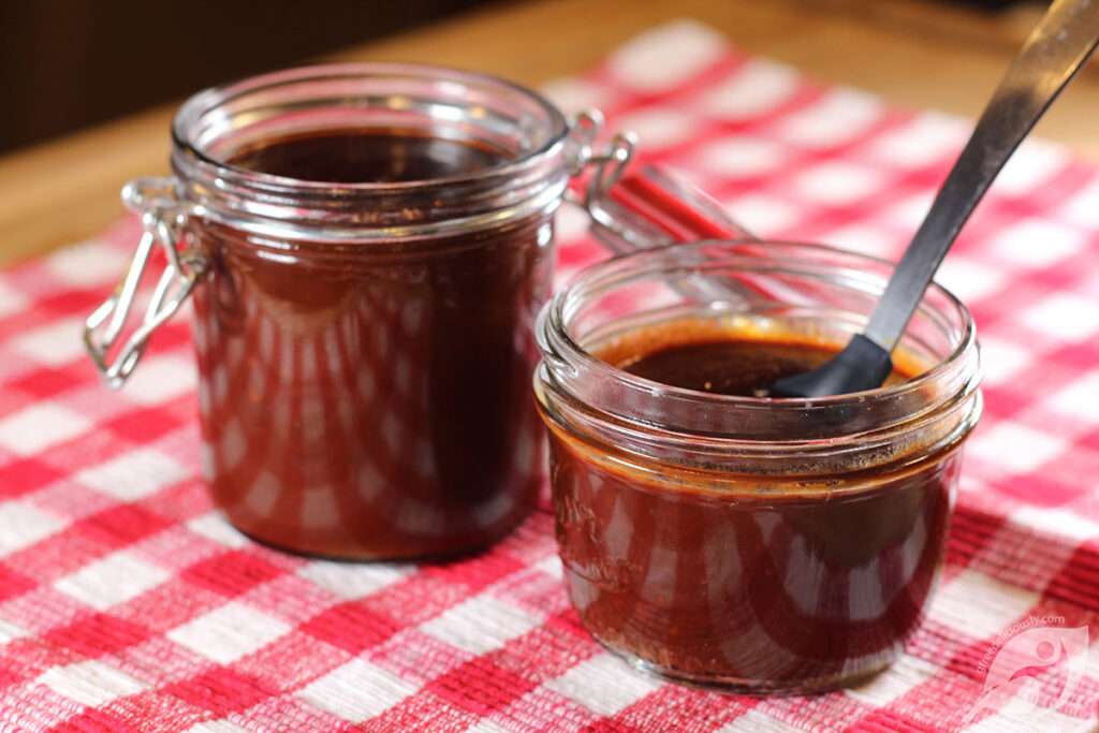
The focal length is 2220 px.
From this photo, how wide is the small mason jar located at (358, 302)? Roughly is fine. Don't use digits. one hundred millimetres
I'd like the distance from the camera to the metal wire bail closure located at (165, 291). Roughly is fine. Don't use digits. four hundred eighty-six millimetres
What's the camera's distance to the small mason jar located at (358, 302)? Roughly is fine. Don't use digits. four hundred sixty-five millimetres
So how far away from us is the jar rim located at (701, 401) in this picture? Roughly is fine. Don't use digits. four hundred twenty-two millimetres
